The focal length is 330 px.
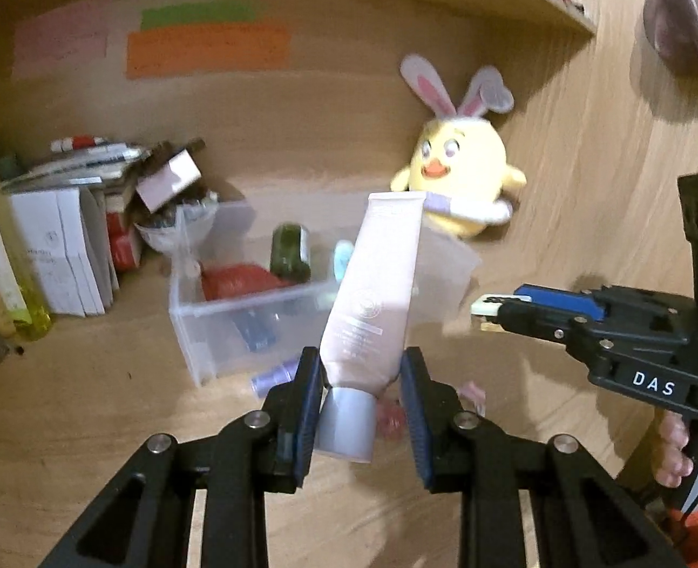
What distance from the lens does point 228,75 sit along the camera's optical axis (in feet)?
1.08

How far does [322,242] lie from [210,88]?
0.797 ft

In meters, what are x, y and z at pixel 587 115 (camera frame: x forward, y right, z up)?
(0.302, 0.303, 0.214)

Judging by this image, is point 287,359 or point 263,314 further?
point 287,359

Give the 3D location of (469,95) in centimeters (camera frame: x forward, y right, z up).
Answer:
(42.2, 18.1, 28.6)

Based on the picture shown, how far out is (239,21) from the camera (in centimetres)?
29.1

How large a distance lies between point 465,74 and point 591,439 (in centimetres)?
54.2

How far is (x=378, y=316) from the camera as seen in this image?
121 millimetres

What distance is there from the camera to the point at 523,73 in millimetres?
367

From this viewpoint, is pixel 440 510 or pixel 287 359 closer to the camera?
pixel 440 510

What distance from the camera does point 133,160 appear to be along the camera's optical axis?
0.832 ft

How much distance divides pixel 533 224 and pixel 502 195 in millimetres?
71

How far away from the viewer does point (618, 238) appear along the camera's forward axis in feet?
1.01

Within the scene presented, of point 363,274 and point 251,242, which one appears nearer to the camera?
point 363,274

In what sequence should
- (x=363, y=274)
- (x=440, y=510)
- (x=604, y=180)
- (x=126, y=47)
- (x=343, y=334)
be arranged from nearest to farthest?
(x=343, y=334) < (x=363, y=274) < (x=440, y=510) < (x=126, y=47) < (x=604, y=180)

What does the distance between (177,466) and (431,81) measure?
0.51m

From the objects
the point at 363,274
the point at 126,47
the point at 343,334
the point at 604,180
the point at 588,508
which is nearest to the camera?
the point at 588,508

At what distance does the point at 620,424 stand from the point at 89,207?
0.54 metres

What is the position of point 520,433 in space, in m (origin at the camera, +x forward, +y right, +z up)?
(0.219, 0.135, -0.121)

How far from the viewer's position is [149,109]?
31.0cm

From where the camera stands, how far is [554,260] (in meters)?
0.41

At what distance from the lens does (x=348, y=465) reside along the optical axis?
19.7 centimetres

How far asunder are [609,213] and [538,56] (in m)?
0.25
